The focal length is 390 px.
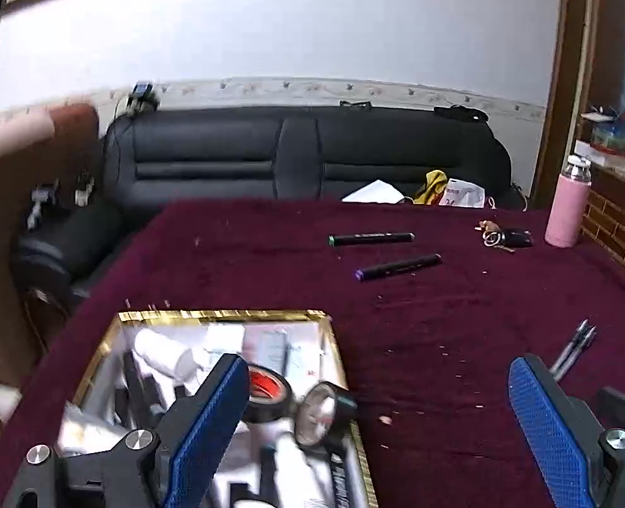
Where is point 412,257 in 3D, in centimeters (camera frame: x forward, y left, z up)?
(58.7, -15.5, -0.5)

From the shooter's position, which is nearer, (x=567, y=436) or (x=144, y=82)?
(x=567, y=436)

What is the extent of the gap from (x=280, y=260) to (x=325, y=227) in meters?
0.14

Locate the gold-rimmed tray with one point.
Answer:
(336,336)

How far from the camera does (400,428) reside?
0.30 meters

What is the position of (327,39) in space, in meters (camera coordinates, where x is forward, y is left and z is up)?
(1.550, -0.037, 0.961)

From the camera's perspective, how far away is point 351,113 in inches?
62.04

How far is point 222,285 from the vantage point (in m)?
0.50

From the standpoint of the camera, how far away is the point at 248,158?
5.006 feet

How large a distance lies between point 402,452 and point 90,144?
1.79m

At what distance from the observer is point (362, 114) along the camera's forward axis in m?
1.58

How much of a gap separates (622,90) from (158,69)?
2033mm

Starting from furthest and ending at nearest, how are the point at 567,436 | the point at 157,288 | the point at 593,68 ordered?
the point at 593,68 → the point at 157,288 → the point at 567,436

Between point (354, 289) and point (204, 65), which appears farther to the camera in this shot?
point (204, 65)

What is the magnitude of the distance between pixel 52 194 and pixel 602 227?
2000mm

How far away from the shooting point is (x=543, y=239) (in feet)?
2.18

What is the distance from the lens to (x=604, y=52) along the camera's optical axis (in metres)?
1.08

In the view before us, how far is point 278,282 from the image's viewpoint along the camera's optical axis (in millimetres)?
513
